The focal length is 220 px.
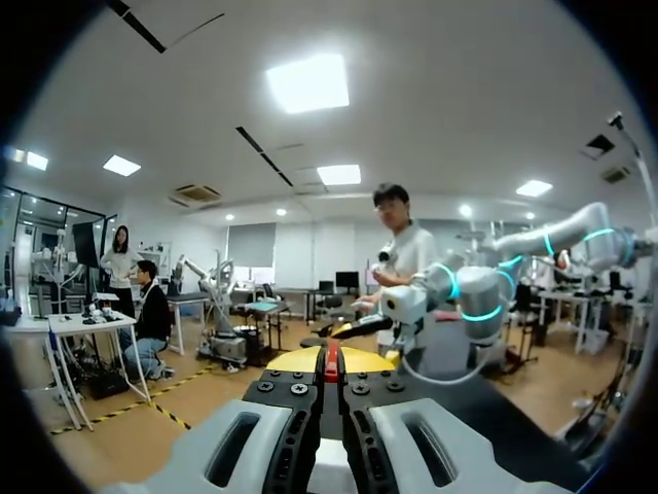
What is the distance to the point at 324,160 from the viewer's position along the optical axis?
271.4 centimetres

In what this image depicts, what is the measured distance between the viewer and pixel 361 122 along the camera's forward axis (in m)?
1.917

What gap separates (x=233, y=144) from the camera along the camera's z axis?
2131mm

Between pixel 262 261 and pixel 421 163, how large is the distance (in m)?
4.318

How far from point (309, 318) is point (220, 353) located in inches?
109.01

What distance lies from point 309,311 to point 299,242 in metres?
1.682

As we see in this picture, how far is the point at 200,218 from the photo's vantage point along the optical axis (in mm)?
4614

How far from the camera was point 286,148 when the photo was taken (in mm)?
2374

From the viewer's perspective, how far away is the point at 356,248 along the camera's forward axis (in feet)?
16.641

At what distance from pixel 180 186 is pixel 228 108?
2247mm

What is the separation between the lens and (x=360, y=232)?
5083mm

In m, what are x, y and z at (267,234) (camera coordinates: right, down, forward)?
(-1.700, -0.524, 5.410)

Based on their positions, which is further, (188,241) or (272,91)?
(188,241)

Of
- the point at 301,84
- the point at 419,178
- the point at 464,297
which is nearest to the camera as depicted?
the point at 464,297

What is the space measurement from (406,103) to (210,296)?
10.204ft

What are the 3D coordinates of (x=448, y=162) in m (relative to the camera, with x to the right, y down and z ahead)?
(1.597, -1.288, 2.539)

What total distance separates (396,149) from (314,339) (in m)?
2.484

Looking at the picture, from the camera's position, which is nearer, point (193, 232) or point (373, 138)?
point (373, 138)

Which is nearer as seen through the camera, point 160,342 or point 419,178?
point 160,342

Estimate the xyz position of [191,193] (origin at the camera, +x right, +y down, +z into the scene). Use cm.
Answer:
(-268.2, -114.2, 336.4)

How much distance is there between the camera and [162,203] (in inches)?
138.29

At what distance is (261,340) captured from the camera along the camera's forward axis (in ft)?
8.939

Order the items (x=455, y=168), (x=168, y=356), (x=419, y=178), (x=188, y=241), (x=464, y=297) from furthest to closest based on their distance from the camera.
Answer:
(x=188, y=241) → (x=419, y=178) → (x=455, y=168) → (x=168, y=356) → (x=464, y=297)
